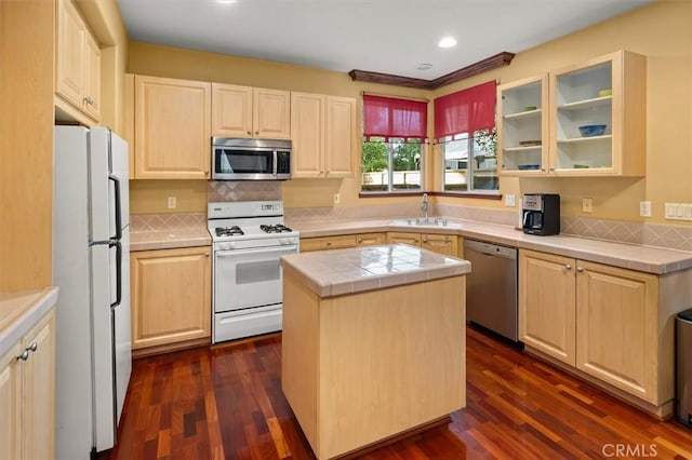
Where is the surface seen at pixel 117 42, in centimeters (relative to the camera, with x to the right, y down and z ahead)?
(-163, -134, 288)

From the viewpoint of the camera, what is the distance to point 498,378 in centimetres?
280

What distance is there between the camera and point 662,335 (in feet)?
7.61

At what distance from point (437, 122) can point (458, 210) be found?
115 cm

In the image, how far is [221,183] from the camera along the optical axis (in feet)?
12.8

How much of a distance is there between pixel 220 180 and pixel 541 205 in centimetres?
284

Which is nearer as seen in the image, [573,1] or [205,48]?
[573,1]

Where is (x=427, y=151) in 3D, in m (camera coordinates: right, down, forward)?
(1.03, -0.99, 5.07)

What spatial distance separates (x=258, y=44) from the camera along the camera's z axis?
11.9 feet

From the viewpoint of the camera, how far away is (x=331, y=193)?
178 inches

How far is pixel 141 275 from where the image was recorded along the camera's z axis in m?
3.06

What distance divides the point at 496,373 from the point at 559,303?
66cm

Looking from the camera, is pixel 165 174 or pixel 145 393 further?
pixel 165 174

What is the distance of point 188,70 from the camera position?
375 cm

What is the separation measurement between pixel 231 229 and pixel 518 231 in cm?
260

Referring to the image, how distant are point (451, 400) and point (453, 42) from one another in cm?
298

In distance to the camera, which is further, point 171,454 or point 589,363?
point 589,363

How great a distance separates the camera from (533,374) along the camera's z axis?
9.41 feet

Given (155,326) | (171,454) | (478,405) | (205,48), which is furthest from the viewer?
(205,48)

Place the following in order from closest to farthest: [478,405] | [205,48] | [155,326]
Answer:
[478,405], [155,326], [205,48]

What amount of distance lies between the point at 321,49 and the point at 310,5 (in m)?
0.88

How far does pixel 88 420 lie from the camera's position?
1896mm

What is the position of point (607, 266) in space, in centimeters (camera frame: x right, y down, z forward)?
(164, 23, 253)
